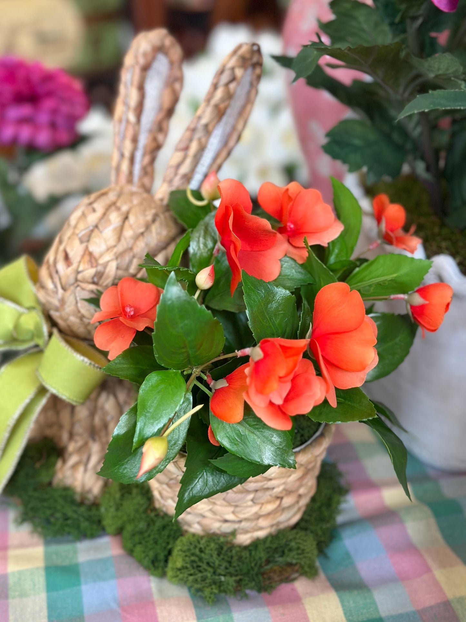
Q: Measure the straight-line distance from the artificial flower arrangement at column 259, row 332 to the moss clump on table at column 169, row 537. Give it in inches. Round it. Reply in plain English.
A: The distance from the artificial flower arrangement at column 259, row 332 to the moss clump on table at column 169, row 537 is 9 in.
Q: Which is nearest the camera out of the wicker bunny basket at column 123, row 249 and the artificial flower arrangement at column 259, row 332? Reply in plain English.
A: Comparing the wicker bunny basket at column 123, row 249 with the artificial flower arrangement at column 259, row 332, the nearer to the camera is the artificial flower arrangement.
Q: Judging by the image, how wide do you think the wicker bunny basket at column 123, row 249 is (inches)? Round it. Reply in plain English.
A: The wicker bunny basket at column 123, row 249 is roughly 10 in across.
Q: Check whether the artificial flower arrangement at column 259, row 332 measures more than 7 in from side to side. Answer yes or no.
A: yes
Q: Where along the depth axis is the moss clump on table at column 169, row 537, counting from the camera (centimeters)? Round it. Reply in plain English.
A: The range from the camera to the moss clump on table at column 169, row 537 is 68 cm.
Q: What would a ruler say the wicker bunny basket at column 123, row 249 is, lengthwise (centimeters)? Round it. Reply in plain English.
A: In the real world, the longest dimension of the wicker bunny basket at column 123, row 249 is about 41 cm.
